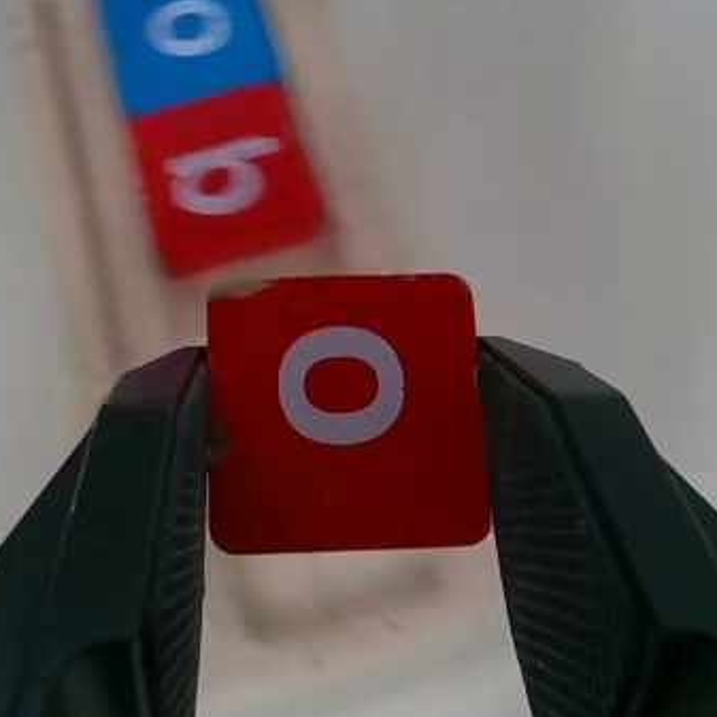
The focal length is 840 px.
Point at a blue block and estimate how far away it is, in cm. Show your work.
Position in the image: (188, 30)
Opposite edges: (112, 53), (262, 13)
Size in the image = √((262 - 112)² + (53 - 13)²) = 155 px
Physical size ≈ 3.2 cm
Distance from the camera = focal length × physical size / size in the image = 840 × 3.2 / 155 = 17.3 cm
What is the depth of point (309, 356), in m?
0.098
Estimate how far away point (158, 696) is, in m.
0.062
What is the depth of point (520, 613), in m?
0.085
